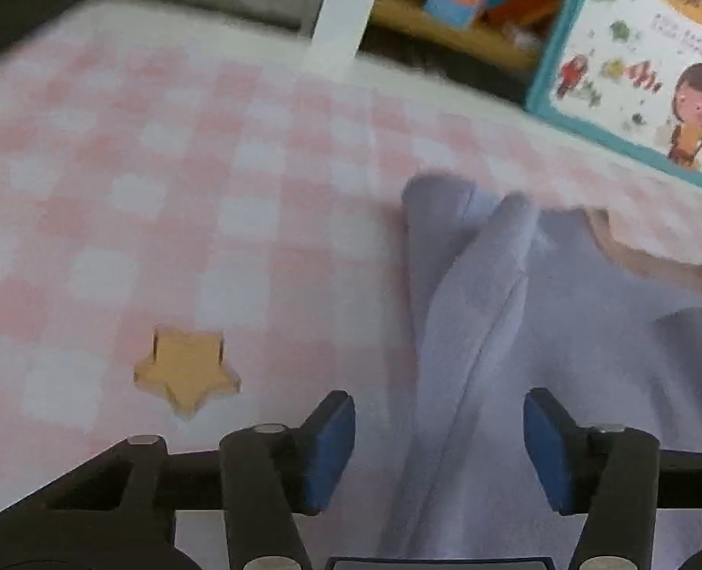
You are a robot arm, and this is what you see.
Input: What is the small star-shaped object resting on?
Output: The star-shaped object is on a pink and white checked cloth.
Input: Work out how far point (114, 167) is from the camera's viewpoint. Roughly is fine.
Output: 25 centimetres
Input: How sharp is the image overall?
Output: Soft and somewhat blurry
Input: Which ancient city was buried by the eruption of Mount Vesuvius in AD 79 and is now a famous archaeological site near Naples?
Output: Pompeii
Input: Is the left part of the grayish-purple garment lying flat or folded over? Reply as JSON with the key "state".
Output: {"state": "folded over"}
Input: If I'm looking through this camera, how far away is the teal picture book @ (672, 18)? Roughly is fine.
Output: 42 centimetres
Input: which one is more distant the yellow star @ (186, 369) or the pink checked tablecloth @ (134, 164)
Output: the pink checked tablecloth
